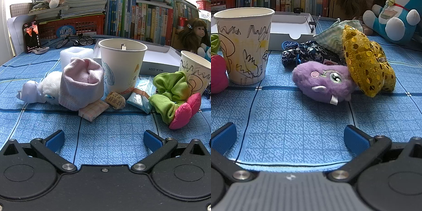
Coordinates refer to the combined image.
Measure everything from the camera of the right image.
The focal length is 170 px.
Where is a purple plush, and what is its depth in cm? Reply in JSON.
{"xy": [323, 84], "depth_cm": 17.2}
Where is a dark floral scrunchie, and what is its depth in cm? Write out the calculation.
Pixel: (305, 54)
Edges: (282, 54), (333, 52)
Size in pixels = √((333 - 282)² + (54 - 52)²) = 51 px
Physical size ≈ 7.8 cm
Distance = focal length · physical size / size in pixels = 170 · 7.8 / 51 = 26.0 cm
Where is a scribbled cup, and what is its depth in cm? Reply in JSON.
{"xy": [246, 45], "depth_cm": 18.5}
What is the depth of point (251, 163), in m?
0.124
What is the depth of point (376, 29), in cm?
45.5
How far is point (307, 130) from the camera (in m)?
0.157
